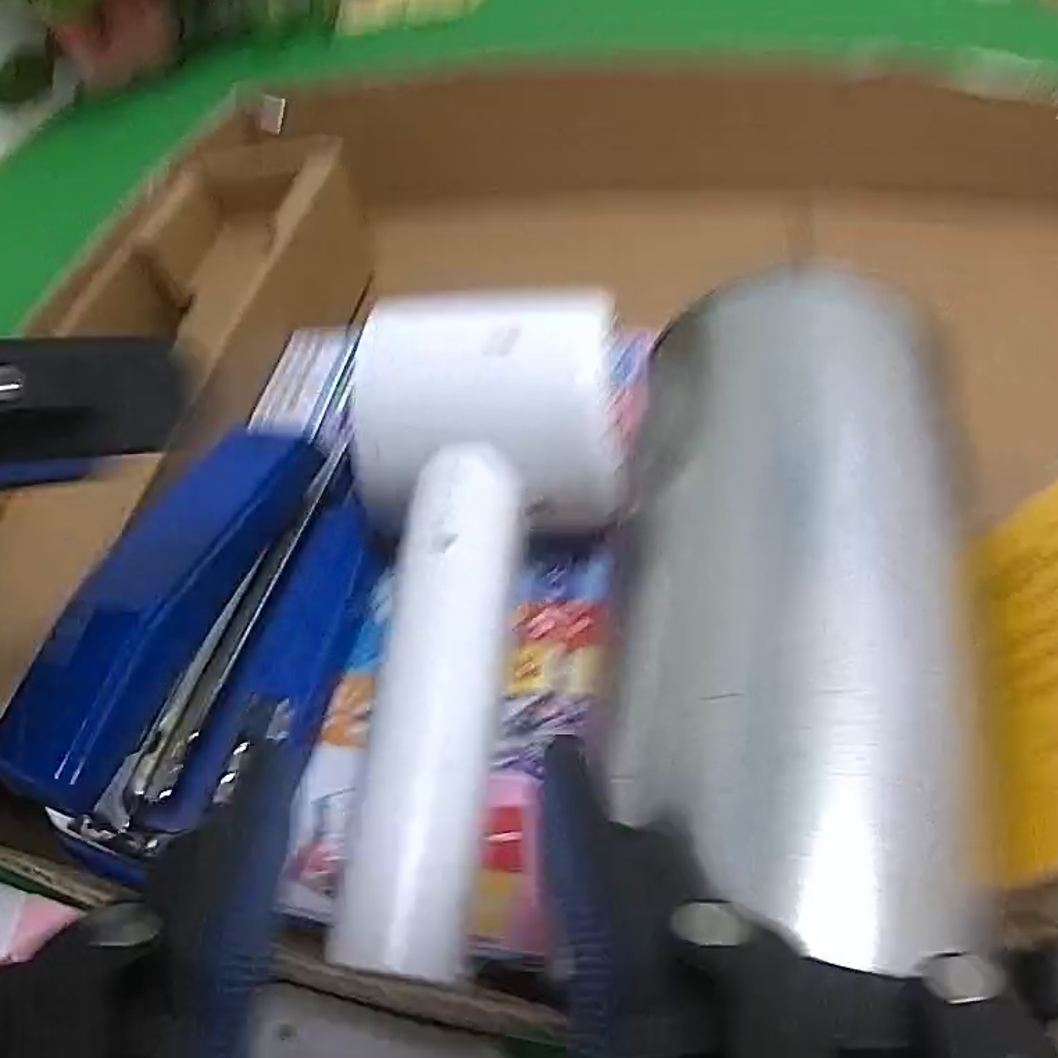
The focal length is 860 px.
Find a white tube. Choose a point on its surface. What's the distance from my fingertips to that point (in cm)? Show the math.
Where the fingertips would meet: pixel (423, 770), depth ≈ 12.9 cm
White tube: pixel (422, 799), depth ≈ 14.6 cm
Forward = object depth - fingertip depth = 14.6 - 12.9 = 1.7 cm
Right of the fingertips ≈ 0.0 cm
Down from the fingertips ≈ 1.0 cm
Straight-line distance = √(forward² + right² + down²) = √(1.7² + 0.0² + 1.0²) = 2.0 cm
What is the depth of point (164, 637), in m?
0.17
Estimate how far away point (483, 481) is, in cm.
17.7
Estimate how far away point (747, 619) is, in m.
0.14
